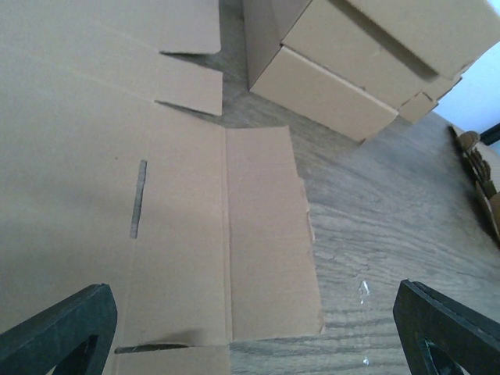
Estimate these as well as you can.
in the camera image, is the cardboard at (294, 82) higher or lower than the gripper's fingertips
higher

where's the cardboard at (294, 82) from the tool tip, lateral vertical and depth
right: 1.7 inches, up: 1.5 inches, forward: 10.7 inches

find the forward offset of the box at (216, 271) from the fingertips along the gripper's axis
3.5 inches

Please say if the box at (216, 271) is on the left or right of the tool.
left

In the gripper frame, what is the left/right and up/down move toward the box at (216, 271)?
left: 1.0 inches, down: 2.5 inches

